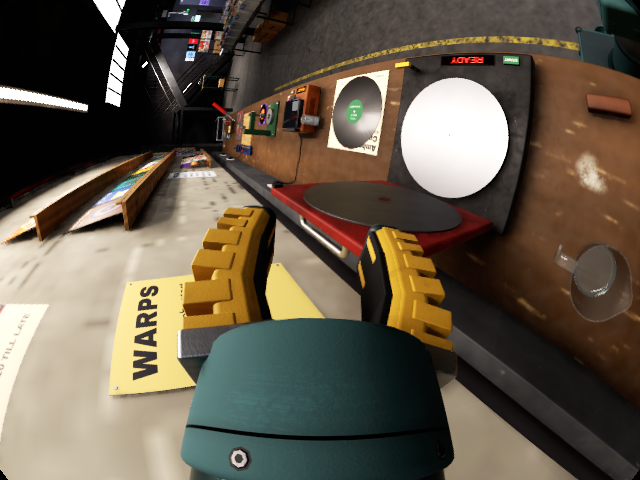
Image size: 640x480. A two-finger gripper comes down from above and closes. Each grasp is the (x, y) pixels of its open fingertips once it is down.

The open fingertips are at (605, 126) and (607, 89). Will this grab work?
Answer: Yes

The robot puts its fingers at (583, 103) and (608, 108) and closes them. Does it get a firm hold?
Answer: No

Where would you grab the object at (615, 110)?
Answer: [[604, 91], [610, 125]]

